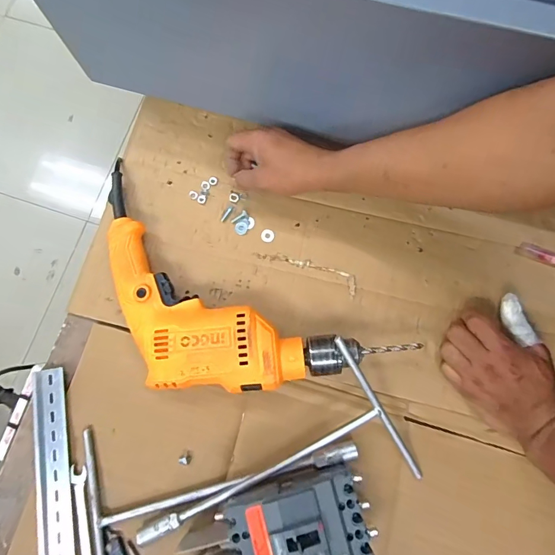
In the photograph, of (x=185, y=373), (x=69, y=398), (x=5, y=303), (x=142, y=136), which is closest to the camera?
(x=185, y=373)

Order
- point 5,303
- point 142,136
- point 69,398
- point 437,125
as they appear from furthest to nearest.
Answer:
point 5,303
point 142,136
point 69,398
point 437,125

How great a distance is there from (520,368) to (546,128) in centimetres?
24.5

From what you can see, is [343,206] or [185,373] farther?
[343,206]

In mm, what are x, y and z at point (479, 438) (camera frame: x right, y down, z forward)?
(222, 174, 468)

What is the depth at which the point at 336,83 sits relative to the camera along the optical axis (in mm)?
414

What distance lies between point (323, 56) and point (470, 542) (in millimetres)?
530

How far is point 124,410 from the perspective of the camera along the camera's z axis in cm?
46.3

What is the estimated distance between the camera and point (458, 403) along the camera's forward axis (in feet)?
1.532

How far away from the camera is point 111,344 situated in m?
0.475

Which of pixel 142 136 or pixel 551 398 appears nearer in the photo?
pixel 551 398

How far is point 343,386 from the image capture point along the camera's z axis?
477 mm

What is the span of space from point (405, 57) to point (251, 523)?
0.458m

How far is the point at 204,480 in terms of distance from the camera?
1.473 feet

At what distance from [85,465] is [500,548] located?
447 mm

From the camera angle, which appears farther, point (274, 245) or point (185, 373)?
point (274, 245)

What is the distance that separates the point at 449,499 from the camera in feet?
1.512

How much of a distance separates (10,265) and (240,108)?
1.031 m

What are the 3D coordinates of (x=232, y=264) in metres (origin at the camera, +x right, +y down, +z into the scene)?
(-0.056, -0.018, 0.487)

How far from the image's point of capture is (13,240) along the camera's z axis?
1167 millimetres

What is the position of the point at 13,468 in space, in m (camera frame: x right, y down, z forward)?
(-0.297, 0.211, 0.464)

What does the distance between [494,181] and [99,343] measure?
0.445 metres

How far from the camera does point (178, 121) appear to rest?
19.98 inches
